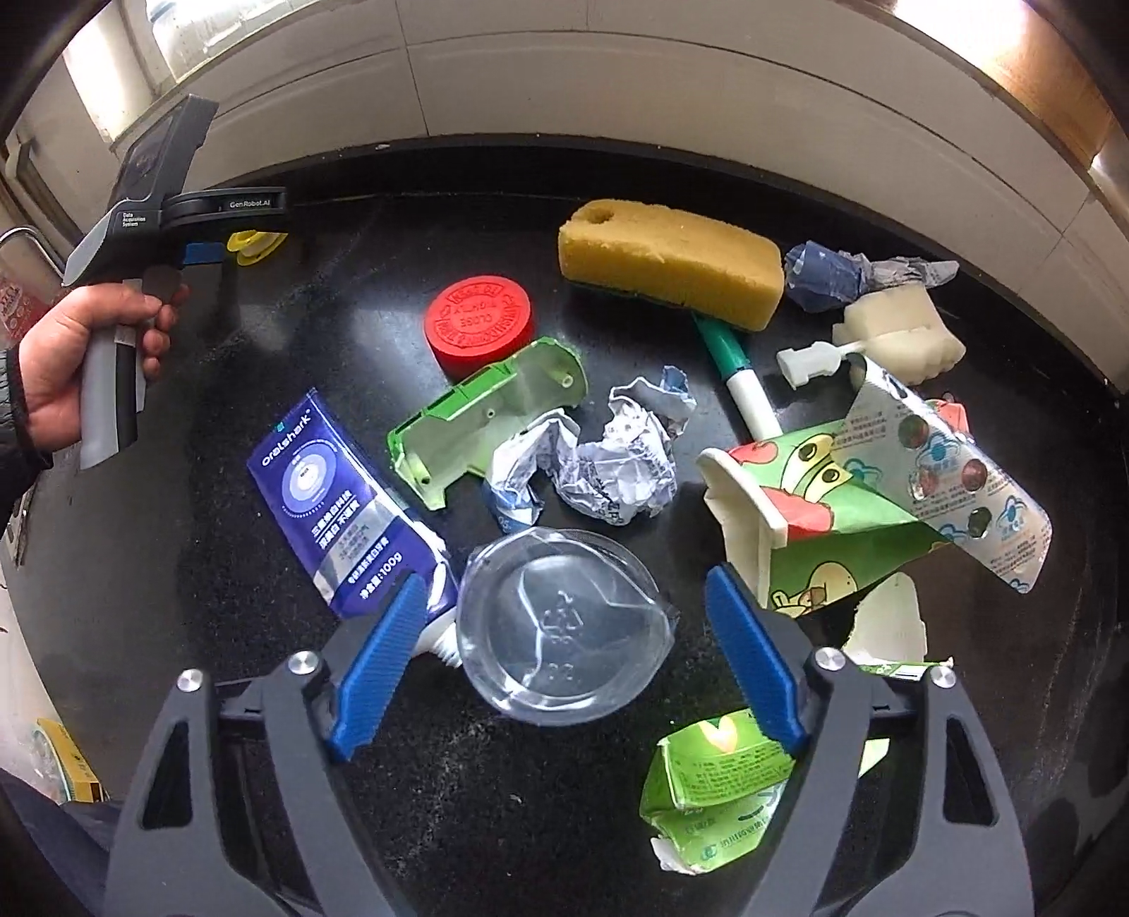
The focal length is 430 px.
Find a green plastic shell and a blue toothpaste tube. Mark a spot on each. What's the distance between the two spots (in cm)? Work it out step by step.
Green plastic shell: pixel (494, 417), depth ~ 16.1 cm
Blue toothpaste tube: pixel (339, 494), depth ~ 15.4 cm
Gap across the image ~ 7.0 cm
Depth gap = 16.1 - 15.4 = 0.7 cm
Straight-line distance = sqrt(gap across the image**2 + depth gap**2) = sqrt(7.0**2 + 0.7**2) = 7.0 cm
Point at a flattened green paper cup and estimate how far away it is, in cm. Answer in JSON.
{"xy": [812, 494], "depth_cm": 11.5}
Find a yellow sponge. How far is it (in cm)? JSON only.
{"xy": [671, 262], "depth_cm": 16.7}
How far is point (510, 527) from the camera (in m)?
0.150
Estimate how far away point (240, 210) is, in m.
0.159
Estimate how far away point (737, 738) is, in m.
0.108
